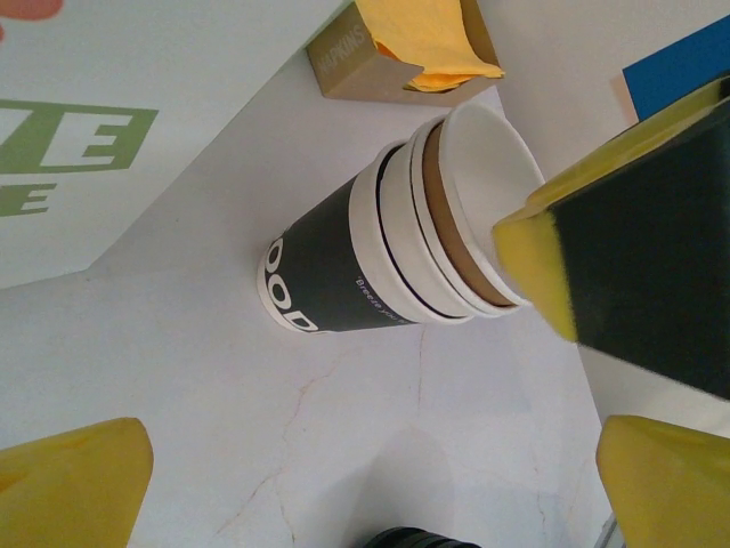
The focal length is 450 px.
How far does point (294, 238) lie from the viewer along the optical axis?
22.5 centimetres

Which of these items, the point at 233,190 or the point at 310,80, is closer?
the point at 233,190

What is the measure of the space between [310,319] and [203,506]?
3.96 inches

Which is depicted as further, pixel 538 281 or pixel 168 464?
pixel 168 464

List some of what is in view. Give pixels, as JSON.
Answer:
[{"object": "black band", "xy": [325, 287]}]

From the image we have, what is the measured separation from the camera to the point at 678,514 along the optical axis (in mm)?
71

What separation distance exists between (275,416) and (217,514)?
0.05m

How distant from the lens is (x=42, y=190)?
0.12 metres

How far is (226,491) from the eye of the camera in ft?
0.71

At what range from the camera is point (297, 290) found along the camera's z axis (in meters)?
0.23

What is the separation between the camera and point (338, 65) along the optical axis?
322mm

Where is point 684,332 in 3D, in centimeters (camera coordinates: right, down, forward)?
(6.6, 1.2, 9.2)

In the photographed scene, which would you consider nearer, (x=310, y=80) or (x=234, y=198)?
(x=234, y=198)

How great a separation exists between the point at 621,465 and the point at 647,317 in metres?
0.03

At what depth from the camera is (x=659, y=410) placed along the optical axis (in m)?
0.56

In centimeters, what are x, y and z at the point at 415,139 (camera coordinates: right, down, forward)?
(1.9, -5.1, 17.3)

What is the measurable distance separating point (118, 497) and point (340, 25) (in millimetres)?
312

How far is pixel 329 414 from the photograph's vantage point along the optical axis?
0.887 feet
